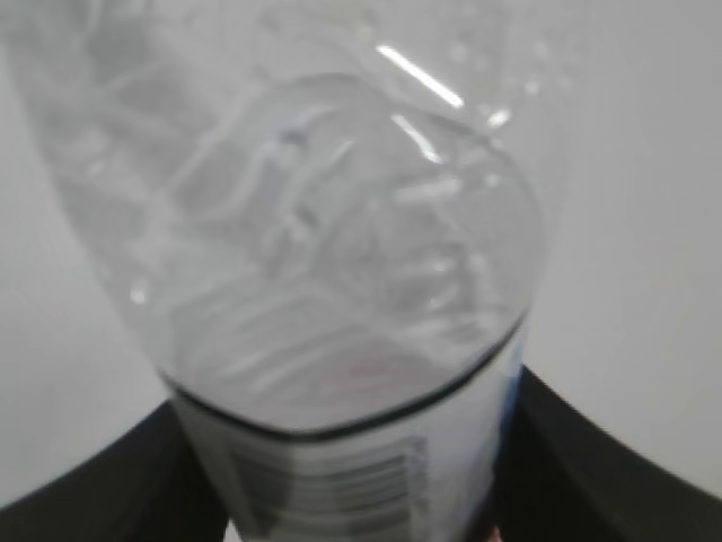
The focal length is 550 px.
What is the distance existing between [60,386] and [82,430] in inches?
0.93

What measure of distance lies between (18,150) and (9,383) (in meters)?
0.143

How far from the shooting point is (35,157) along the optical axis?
0.323m

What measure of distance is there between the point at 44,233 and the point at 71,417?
104 millimetres

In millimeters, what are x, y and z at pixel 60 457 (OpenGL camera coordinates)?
(-132, -90, -242)

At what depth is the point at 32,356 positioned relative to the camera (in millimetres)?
259

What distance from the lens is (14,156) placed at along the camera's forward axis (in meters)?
0.314

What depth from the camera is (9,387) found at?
0.797 ft

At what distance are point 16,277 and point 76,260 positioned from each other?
0.035 m

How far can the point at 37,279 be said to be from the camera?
282 millimetres

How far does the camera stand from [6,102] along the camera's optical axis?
331mm

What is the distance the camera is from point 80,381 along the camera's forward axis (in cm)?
27.0

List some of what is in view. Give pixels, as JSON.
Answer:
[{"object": "bottle", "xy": [328, 260]}]

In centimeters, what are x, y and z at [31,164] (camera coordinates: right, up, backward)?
(-19.0, 4.9, -31.9)

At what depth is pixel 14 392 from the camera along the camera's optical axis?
0.243 metres
